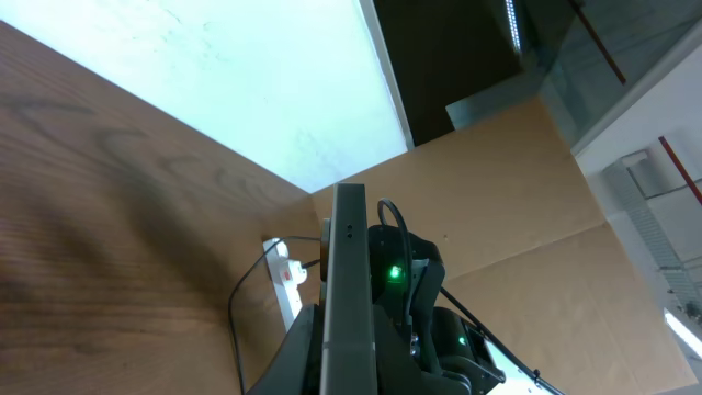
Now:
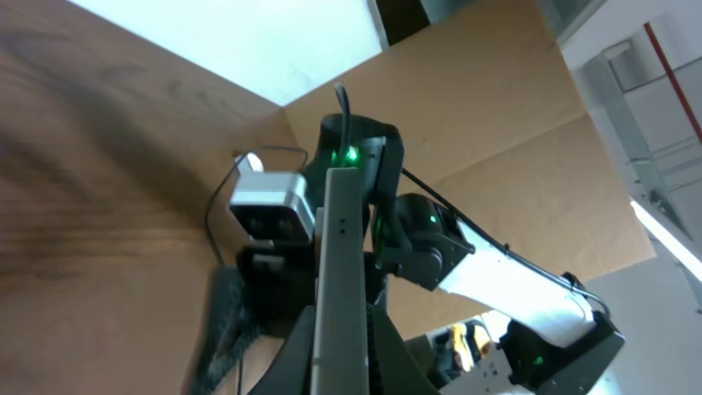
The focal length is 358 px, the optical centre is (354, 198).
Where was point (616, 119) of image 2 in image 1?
[641, 224]
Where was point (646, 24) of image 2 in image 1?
[661, 138]
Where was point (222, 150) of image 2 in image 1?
[252, 235]
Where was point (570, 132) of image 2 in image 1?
[591, 239]
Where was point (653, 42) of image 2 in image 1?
[670, 154]
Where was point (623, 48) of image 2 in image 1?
[641, 157]
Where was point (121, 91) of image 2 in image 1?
[175, 178]
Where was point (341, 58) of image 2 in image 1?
[369, 155]
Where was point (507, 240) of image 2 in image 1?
[529, 347]
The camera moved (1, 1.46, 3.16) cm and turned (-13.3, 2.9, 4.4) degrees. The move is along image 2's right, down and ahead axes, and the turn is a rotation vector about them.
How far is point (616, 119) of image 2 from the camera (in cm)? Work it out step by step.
In image 1: (641, 224)
Lens distortion: small
Without the rotation = (641, 224) rotated by (13.3, -2.9, -4.4) degrees = (615, 120)
Shift in x = 615 − 616 = -1 px, too small to triangulate
Depth ≈ 313.0 cm
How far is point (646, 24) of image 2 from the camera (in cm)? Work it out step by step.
In image 1: (661, 138)
Lens distortion: small
Without the rotation = (661, 138) rotated by (13.3, -2.9, -4.4) degrees = (644, 28)
Shift in y = 28 − 24 = 4 px, too small to triangulate
Depth ≈ 282.1 cm
